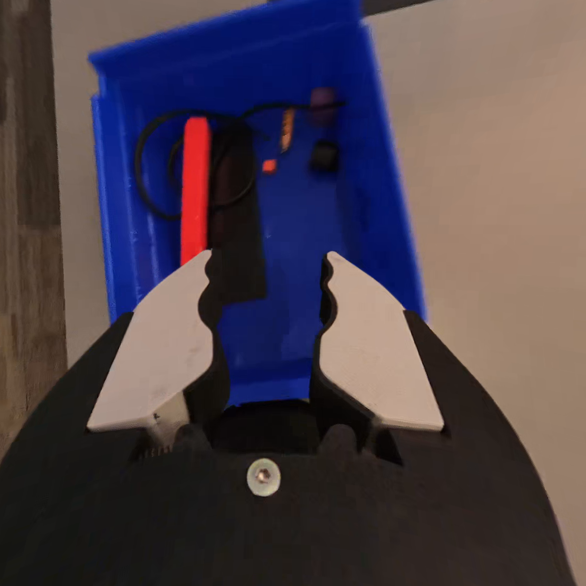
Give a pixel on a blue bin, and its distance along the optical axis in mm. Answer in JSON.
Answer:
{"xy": [388, 167], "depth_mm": 195}

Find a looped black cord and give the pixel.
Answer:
(139, 174)

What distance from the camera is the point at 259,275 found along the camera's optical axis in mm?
294

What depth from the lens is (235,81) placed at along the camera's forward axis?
253 millimetres

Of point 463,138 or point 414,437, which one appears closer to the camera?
point 414,437

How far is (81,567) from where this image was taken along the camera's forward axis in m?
0.04

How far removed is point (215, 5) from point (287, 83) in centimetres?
15.7

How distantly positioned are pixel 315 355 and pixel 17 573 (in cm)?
6.2

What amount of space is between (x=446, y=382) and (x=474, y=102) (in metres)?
0.32

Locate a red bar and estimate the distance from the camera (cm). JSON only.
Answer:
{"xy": [194, 185], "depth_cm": 26.6}

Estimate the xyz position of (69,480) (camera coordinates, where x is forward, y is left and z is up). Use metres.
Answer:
(0.051, 0.040, -0.033)

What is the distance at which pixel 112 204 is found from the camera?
21.2cm

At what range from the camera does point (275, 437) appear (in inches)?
10.90

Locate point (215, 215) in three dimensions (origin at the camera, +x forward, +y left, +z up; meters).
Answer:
(0.298, 0.083, 0.082)

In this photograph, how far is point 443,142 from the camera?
0.28m

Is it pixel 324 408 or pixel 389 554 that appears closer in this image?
pixel 389 554

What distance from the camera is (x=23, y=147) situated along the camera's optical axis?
43.97 inches

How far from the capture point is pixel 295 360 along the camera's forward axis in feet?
0.96

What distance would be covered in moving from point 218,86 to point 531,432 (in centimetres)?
41.6

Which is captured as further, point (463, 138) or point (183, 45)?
point (463, 138)
